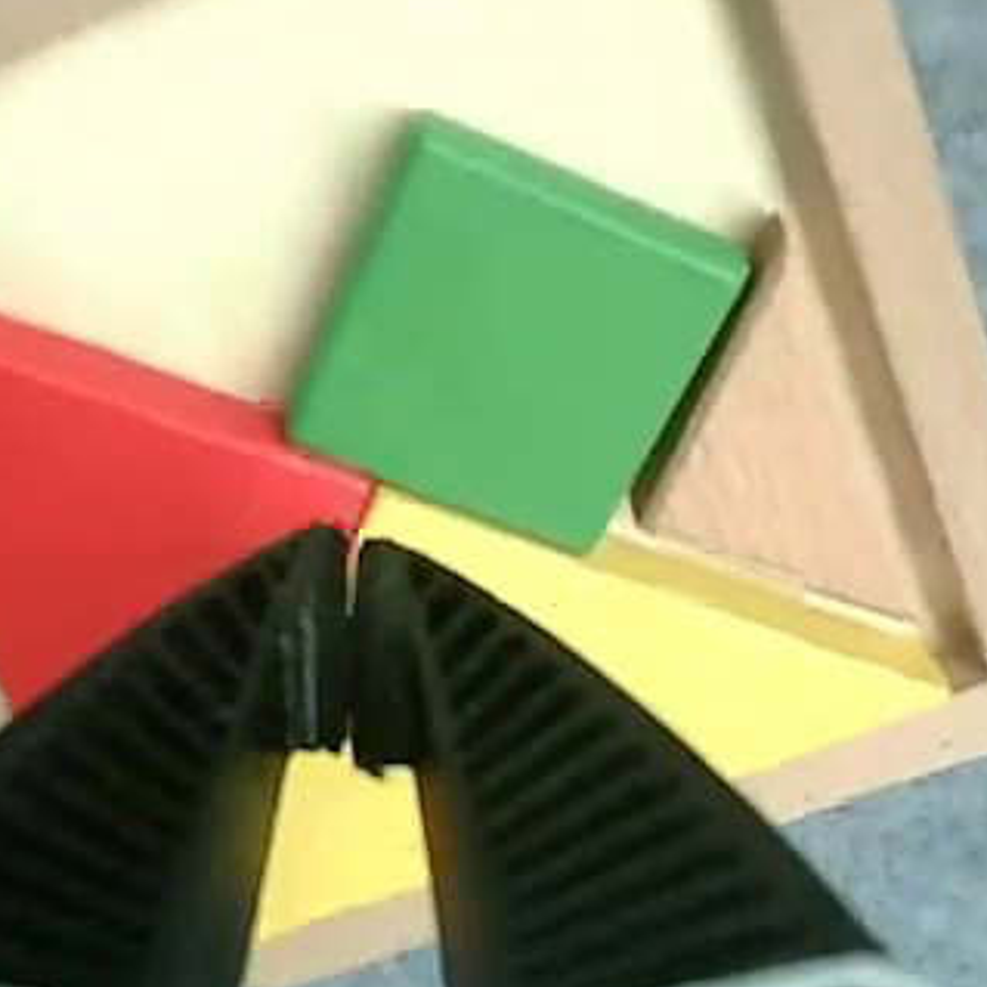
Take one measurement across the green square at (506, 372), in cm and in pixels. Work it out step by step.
Physical span ~ 3.7 cm
Opposite edges: (449, 508), (588, 180)
Apparent span = sqrt((588 - 449)**2 + (508 - 180)**2) = 356 px
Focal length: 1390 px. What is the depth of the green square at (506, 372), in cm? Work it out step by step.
Distance = focal length * physical span / apparent span = 1390 * 3.7 / 356 = 14.4 cm
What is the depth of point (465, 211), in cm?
13.1
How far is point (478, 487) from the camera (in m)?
0.143
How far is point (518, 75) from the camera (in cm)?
13.3
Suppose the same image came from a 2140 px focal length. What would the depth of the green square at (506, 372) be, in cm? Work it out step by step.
Distance = focal length * physical span / apparent span = 2140 * 3.7 / 356 = 22.2 cm
